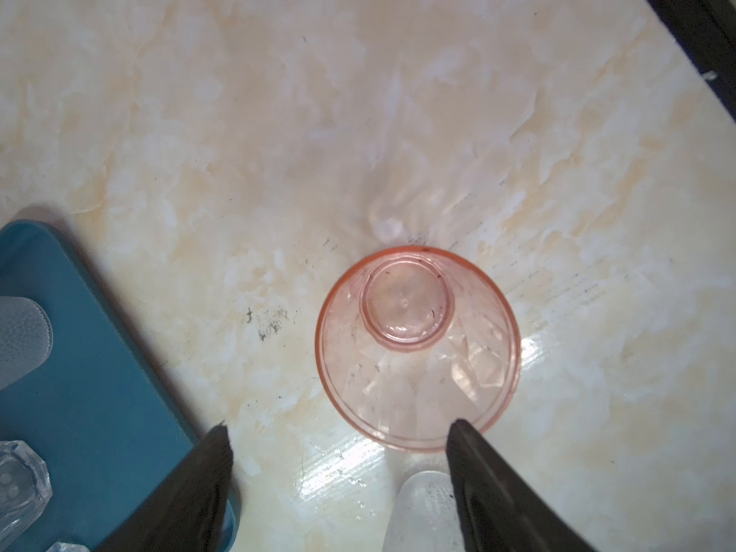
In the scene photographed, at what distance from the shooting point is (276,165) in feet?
0.610

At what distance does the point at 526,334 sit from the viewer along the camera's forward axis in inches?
7.46

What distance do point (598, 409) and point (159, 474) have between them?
0.292 m

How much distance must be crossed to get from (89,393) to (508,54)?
34.6 centimetres

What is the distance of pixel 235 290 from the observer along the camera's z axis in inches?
7.87

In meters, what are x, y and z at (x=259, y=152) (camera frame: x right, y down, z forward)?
(-0.069, -0.073, 0.186)

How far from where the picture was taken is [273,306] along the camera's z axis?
0.199 metres

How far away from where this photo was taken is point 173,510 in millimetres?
63

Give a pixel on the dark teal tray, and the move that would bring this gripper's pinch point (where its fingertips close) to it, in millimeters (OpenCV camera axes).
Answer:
[92, 382], offset (-195, 28, 119)

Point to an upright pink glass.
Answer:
[416, 348]

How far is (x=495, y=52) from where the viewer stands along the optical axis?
0.551 ft

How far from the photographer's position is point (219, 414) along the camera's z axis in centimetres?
21.5

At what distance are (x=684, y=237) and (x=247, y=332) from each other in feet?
0.822

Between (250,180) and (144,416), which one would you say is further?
(144,416)

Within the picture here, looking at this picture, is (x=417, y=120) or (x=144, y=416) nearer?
(x=417, y=120)

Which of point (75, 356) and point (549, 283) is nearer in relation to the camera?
point (549, 283)

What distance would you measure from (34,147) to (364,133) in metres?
0.239

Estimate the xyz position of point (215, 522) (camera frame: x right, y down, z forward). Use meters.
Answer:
(-0.041, 0.061, 0.082)

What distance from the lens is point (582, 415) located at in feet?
0.636
